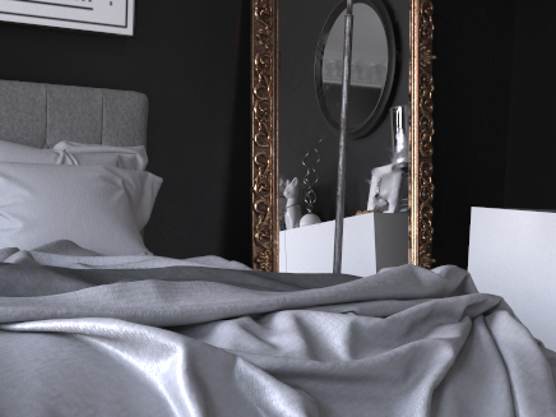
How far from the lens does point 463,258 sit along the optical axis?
5779 mm

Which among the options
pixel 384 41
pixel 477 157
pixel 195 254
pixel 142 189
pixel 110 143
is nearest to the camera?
pixel 142 189

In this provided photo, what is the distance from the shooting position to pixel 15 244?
380cm

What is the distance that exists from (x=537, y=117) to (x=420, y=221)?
2.81 ft

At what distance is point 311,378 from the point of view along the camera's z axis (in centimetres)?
220

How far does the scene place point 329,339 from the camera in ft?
7.74

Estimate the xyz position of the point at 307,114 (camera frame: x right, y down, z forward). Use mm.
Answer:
(137, -424, 5157)

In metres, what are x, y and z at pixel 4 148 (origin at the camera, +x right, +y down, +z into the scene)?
(-1.00, -0.22, 4.24)

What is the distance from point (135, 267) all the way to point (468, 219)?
9.74ft

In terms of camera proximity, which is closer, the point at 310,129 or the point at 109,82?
the point at 109,82

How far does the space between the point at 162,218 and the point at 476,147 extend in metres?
1.77

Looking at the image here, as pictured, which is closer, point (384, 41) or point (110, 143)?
point (110, 143)

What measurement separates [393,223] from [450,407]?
312 centimetres

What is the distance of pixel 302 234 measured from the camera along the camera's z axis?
5118mm

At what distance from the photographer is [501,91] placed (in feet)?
19.2

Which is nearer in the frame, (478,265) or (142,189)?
(142,189)

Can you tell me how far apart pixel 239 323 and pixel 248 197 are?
280cm

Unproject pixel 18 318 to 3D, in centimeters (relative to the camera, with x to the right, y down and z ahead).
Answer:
(-49, 21, 216)

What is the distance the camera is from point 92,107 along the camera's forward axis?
4592 mm

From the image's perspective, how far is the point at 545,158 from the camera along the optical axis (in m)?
5.64

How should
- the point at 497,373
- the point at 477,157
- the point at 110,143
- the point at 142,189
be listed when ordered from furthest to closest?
the point at 477,157, the point at 110,143, the point at 142,189, the point at 497,373

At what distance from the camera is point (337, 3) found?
5.26 meters

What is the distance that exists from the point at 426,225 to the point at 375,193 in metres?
0.32
